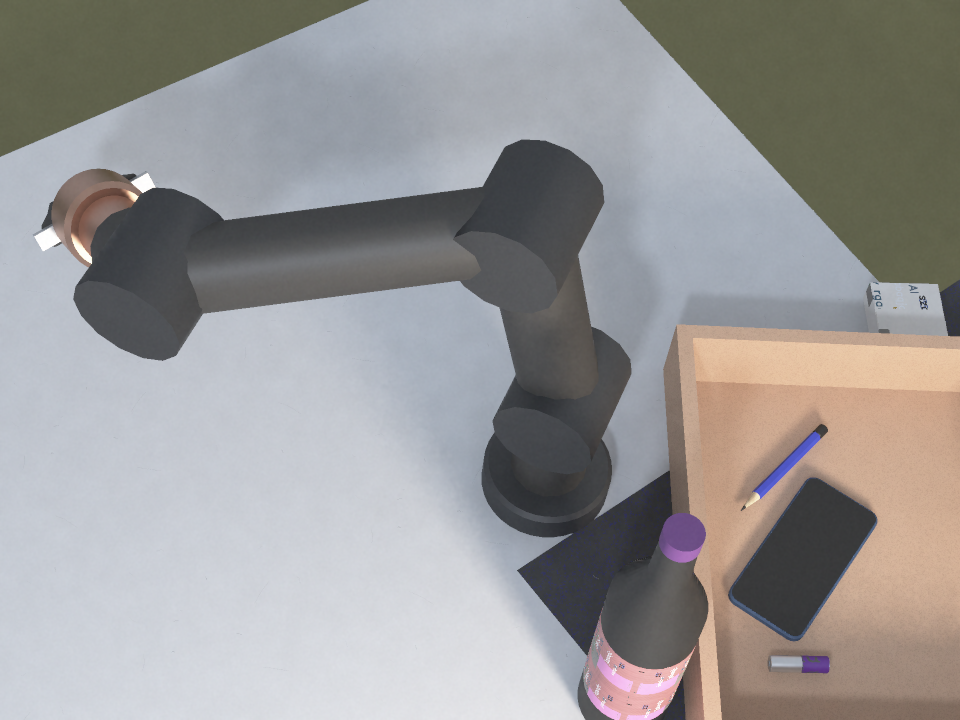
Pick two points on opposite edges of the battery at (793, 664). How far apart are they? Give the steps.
Real size ≈ 5.3 cm
Edges: (767, 664), (829, 664)
Size in pixels = 829 - 767 = 62 px
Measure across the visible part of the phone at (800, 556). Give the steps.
Real size ≈ 7.3 cm
Edges: (768, 534), (838, 582)
Size in pixels = √((838 - 768)² + (582 - 534)²) = 85 px
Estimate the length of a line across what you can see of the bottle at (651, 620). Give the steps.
Real size ≈ 7.4 cm
Edges: (603, 605), (699, 636)
Size in pixels = √((699 - 603)² + (636 - 605)²) = 101 px
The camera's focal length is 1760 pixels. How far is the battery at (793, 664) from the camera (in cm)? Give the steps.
Distance from the camera = focal length × real size / size in pixels = 1760 × 5.3 / 62 = 150.5 cm
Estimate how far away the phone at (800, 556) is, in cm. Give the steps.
Distance from the camera = focal length × real size / size in pixels = 1760 × 7.3 / 85 = 151.2 cm
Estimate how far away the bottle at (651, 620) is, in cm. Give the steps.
Distance from the camera = focal length × real size / size in pixels = 1760 × 7.4 / 101 = 129.0 cm
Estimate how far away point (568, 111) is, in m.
1.810
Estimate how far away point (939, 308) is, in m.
1.673
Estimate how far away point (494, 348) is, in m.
1.645
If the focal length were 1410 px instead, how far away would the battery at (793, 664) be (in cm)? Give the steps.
Distance from the camera = focal length × real size / size in pixels = 1410 × 5.3 / 62 = 120.5 cm
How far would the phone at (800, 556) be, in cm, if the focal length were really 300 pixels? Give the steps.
Distance from the camera = focal length × real size / size in pixels = 300 × 7.3 / 85 = 25.8 cm
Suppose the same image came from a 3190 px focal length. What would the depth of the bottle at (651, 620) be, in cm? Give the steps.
Distance from the camera = focal length × real size / size in pixels = 3190 × 7.4 / 101 = 233.7 cm
